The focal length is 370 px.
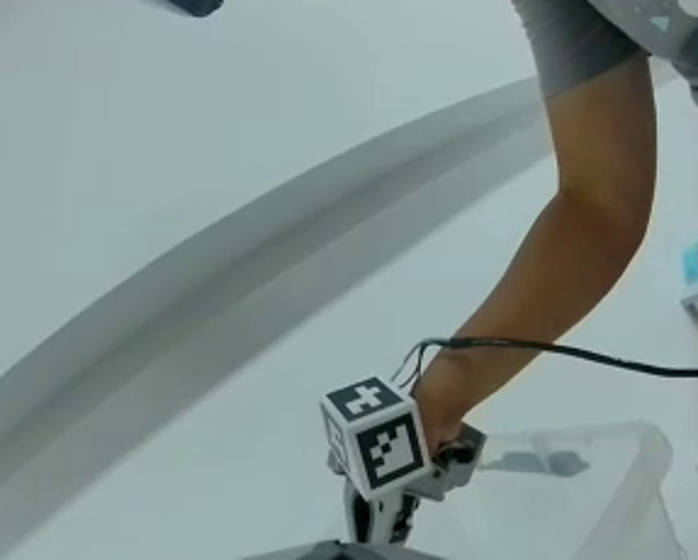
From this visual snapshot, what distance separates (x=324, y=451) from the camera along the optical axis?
1.735 ft

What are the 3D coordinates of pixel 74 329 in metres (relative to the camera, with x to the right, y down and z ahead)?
(-0.348, 0.050, 0.398)

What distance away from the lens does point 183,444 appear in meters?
0.48

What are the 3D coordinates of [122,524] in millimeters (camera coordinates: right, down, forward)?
(-344, 352, 414)

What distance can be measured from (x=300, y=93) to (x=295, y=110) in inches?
1.46

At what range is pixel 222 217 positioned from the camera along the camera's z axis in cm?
46.4

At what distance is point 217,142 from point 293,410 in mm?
409

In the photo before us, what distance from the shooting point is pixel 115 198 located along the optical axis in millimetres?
442

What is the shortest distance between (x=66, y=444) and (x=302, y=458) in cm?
37.6

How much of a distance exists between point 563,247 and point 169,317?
1.777 ft

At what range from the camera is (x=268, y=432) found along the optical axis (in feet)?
1.71

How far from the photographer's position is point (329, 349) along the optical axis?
591 millimetres

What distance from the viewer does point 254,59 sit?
55.7cm

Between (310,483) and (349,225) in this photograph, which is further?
(349,225)

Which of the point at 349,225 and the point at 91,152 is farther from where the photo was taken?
the point at 349,225

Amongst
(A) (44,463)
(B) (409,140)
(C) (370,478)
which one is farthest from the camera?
(B) (409,140)

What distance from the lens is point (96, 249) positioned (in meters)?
0.41

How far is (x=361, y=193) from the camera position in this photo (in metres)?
0.71

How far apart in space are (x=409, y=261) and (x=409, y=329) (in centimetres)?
13.1

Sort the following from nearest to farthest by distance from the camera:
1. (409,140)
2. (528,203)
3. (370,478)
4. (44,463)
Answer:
1. (370,478)
2. (44,463)
3. (409,140)
4. (528,203)

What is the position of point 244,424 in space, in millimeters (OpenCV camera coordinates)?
(-161, 218, 516)

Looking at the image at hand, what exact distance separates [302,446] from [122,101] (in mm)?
596
